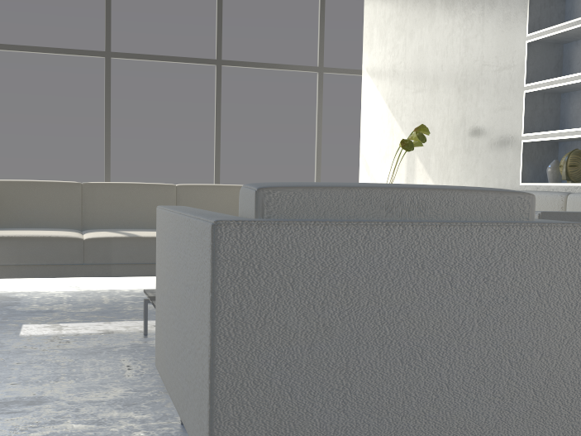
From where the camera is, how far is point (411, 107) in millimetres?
5030

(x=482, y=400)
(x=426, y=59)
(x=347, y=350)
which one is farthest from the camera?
(x=426, y=59)

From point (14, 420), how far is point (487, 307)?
1.34 metres

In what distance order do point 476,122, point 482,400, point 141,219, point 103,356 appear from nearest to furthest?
point 482,400 → point 103,356 → point 476,122 → point 141,219

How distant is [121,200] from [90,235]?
58 centimetres

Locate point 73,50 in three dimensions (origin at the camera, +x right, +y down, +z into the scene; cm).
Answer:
(-182, -141, 620)

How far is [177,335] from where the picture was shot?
1566mm

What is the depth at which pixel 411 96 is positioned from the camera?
5022 mm

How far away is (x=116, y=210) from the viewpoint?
4459 millimetres

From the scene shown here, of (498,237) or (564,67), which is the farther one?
(564,67)

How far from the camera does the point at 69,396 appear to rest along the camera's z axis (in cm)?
221

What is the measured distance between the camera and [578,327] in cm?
141

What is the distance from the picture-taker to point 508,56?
155 inches

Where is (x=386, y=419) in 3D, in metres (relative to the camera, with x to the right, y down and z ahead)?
(0.17, 0.36, 1.30)

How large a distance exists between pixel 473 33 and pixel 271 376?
3486 millimetres

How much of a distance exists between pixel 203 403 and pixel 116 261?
274 centimetres

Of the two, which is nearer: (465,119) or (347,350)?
(347,350)

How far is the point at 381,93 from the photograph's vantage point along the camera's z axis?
5510 mm

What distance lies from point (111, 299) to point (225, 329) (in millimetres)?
3028

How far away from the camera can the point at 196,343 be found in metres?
1.33

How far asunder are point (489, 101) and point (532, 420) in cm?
297

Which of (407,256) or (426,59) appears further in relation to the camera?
(426,59)

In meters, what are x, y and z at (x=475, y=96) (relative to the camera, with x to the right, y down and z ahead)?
(1.06, -0.70, 4.24)
